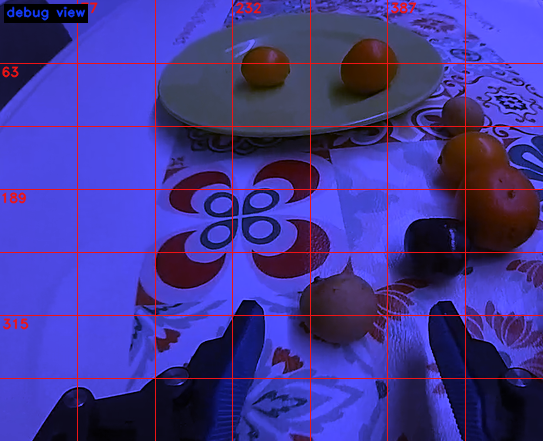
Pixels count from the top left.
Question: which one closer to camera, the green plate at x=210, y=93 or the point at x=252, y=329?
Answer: the point at x=252, y=329

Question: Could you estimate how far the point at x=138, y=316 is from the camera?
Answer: 6.0 in

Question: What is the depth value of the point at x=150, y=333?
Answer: 5.7 in

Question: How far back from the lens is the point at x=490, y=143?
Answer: 6.1 in

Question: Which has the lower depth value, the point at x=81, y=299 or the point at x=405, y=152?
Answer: the point at x=81, y=299

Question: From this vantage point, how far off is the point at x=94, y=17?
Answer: 48.6 in

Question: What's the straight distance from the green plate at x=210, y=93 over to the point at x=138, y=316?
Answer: 6.6 in

